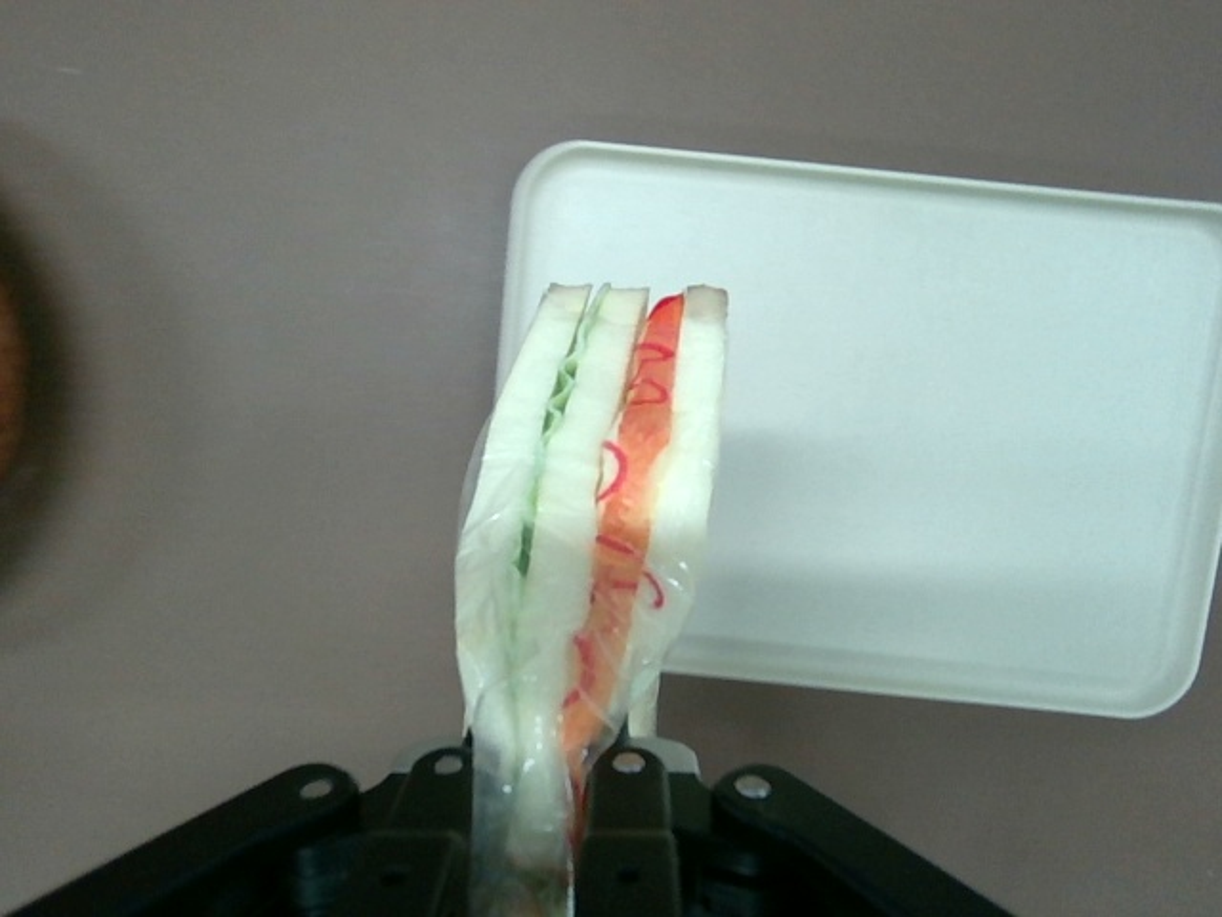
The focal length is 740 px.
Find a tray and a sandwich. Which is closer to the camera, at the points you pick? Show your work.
Tray: at (953, 423), depth ≈ 38.2 cm
Sandwich: at (598, 518), depth ≈ 13.8 cm
Depths: 13.8 < 38.2
Closer to the camera: sandwich
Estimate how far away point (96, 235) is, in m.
0.385
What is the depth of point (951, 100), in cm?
36.7
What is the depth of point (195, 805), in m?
0.414
